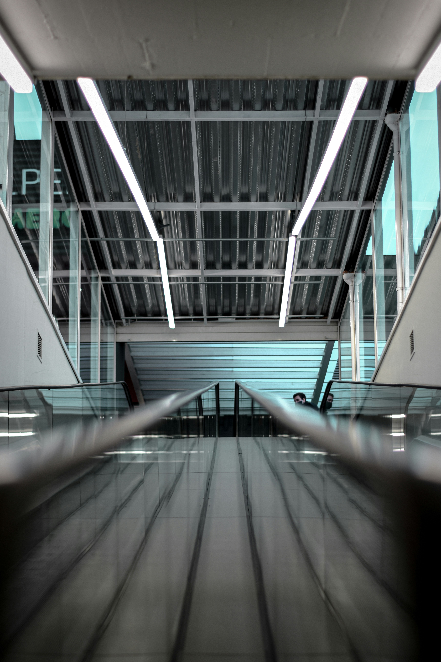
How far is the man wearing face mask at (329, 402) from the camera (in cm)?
827.3
